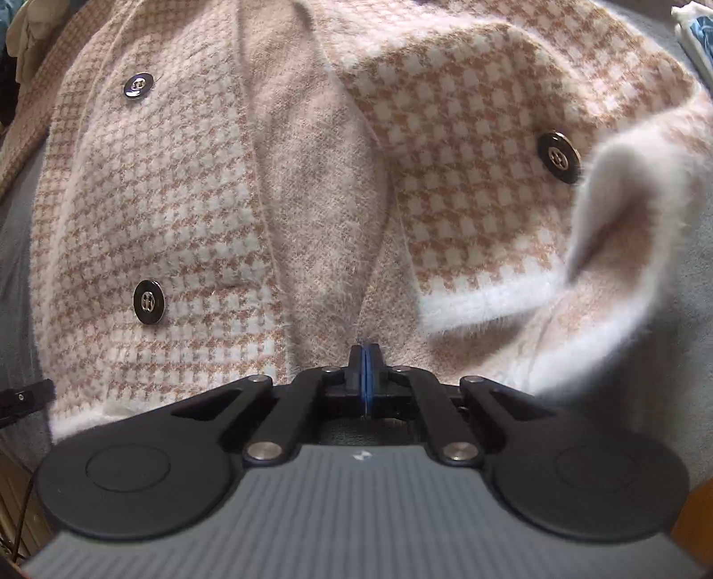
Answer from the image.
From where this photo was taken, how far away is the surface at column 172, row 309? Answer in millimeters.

152 mm from the camera.

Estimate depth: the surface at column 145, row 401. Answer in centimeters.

The surface at column 145, row 401 sits about 14.5 cm away.

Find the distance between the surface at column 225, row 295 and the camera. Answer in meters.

It's roughly 0.148 m from the lens.

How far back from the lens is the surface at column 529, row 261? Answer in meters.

Approximately 0.126 m.

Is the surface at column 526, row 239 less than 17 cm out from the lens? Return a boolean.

True

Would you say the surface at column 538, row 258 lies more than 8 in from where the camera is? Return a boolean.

False

